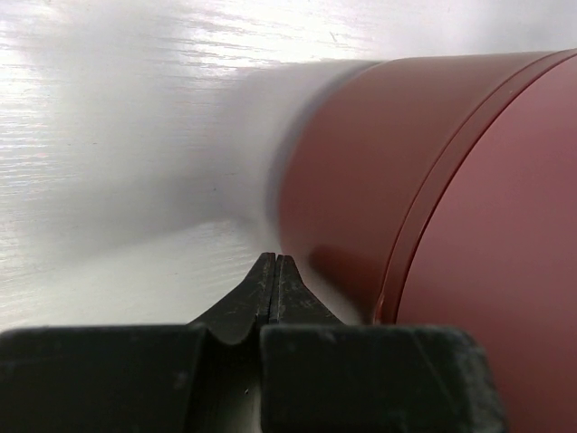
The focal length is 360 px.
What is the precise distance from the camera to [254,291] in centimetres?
10.0

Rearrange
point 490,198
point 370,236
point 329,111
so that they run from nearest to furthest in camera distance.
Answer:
point 490,198 < point 370,236 < point 329,111

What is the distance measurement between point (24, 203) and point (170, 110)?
0.07 metres

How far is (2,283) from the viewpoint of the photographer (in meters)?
0.14

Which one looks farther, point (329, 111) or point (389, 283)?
point (329, 111)

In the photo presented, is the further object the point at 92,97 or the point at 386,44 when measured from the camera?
the point at 386,44

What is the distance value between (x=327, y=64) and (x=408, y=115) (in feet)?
0.24

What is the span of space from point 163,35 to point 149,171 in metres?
0.05

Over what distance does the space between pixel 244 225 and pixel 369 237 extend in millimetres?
86

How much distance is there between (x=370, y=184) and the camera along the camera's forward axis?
11.3 cm

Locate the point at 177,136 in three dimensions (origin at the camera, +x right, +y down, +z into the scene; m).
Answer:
(-0.047, -0.034, 0.149)

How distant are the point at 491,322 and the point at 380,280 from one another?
0.03 m

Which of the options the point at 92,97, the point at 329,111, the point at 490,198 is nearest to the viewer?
the point at 490,198

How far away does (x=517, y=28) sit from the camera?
221 millimetres

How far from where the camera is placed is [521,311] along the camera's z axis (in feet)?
0.26

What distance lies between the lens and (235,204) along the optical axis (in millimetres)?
172

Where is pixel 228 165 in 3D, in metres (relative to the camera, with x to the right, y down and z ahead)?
(-0.027, -0.024, 0.164)

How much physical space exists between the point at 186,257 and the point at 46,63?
0.09 metres

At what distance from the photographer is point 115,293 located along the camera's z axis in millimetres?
160

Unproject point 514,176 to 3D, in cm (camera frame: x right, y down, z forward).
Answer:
(5.5, -1.0, 8.5)

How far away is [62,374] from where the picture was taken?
0.03 meters

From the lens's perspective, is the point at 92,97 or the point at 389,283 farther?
the point at 92,97

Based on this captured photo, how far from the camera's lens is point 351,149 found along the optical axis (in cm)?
12.9
